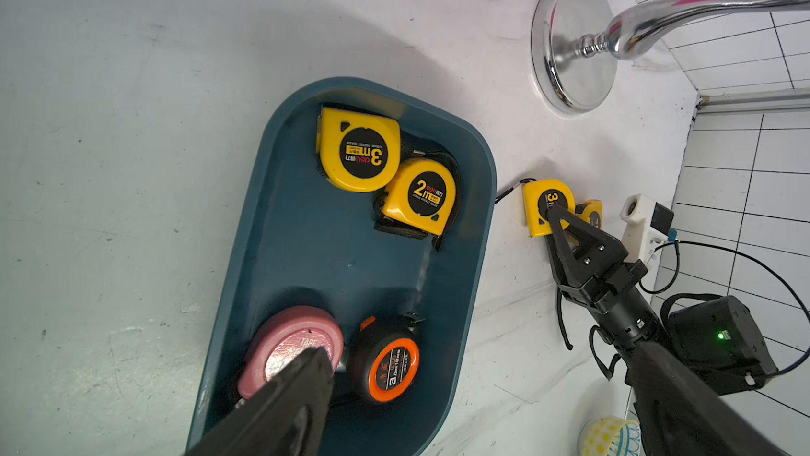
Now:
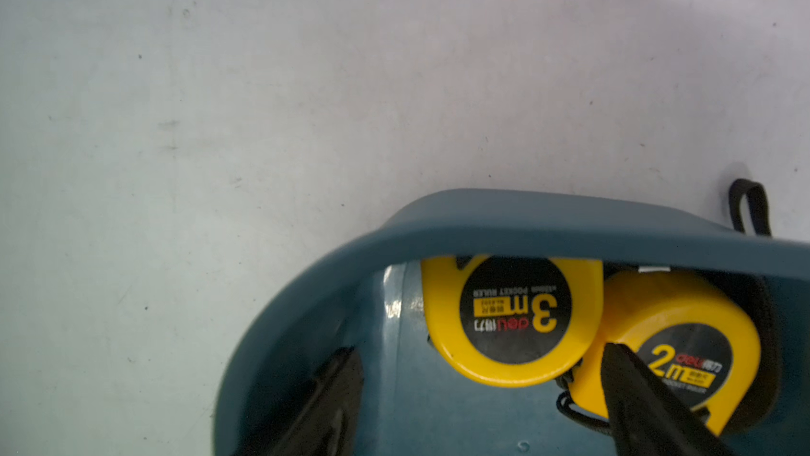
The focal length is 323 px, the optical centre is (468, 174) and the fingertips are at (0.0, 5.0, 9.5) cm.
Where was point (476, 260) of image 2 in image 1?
[349, 128]
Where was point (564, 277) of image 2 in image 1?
[385, 143]
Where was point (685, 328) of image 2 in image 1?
[430, 173]
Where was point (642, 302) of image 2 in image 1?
[414, 161]
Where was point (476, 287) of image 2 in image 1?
[348, 140]
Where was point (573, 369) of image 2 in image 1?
[385, 188]
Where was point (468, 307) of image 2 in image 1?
[343, 148]
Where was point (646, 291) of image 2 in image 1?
[415, 159]
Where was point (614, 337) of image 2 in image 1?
[403, 175]
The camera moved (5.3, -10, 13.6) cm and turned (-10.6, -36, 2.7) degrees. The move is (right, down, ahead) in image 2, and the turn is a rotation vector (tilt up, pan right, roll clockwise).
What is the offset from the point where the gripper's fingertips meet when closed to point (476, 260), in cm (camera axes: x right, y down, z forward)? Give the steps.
Match in image 1: (349, 128)
Lens distortion: small
With the camera's turn undone = (349, 128) rotated by (10.6, 36, -2.7) degrees = (556, 66)
Disparity in y = 66 − 260 = -194 px
Pixels from centre = 66 − 174 = -108 px
Depth = (focal length × move down − pixels from centre × move ahead) / disparity = (323 × (-10) − (-108) × 13.6) / (-194) = (-3230 − (-1468.8)) / (-194) = -1761.2 / (-194) = 9.1 cm
Right of the camera = (x − centre x) × depth / focal length = (476 − 468) × 9.1 / 323 = 0.2 cm
Down from the camera = (y − centre y) × depth / focal length = (260 − 174) × 9.1 / 323 = 2.4 cm
Offset = (right, down, depth) − fingertips = (0.2, 2.4, 9.1) − (0.0, 5.0, 9.5) = (0.2, -2.6, -0.4) cm
Between the fingers? no
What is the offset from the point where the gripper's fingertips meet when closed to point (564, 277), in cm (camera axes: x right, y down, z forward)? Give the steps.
Match in image 1: (385, 143)
Lens distortion: small
With the camera's turn undone = (385, 143) rotated by (10.6, 36, -2.7) degrees = (594, 75)
Disparity in y = 75 − 277 = -202 px
Pixels from centre = 75 − 174 = -99 px
Depth = (focal length × move down − pixels from centre × move ahead) / disparity = (323 × (-10) − (-99) × 13.6) / (-202) = (-3230 − (-1346.4)) / (-202) = -1883.6 / (-202) = 9.3 cm
Right of the camera ≈ 2.7 cm
Down from the camera ≈ 2.8 cm
Offset = (right, down, depth) − fingertips = (2.7, 2.8, 9.3) − (0.0, 5.0, 9.5) = (2.7, -2.2, -0.2) cm
Between the fingers? no
